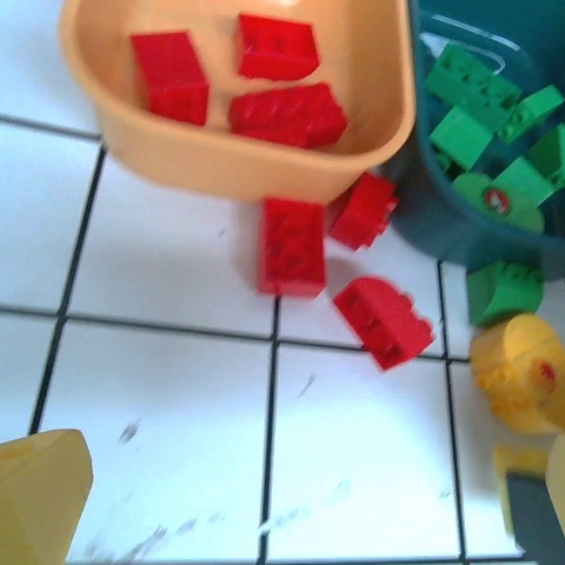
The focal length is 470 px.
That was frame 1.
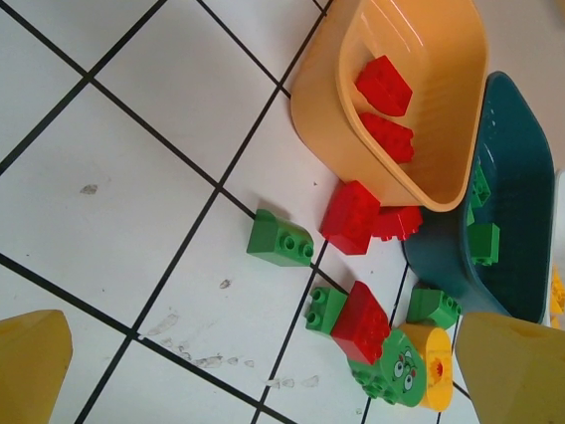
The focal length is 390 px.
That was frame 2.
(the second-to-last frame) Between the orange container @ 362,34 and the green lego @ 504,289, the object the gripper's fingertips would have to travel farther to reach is the orange container.
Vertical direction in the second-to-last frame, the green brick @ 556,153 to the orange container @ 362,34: up.
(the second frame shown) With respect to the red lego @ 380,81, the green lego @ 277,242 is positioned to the left in the frame.
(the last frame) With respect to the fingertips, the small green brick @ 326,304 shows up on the right side of the frame.
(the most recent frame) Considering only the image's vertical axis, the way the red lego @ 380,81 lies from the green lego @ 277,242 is up.
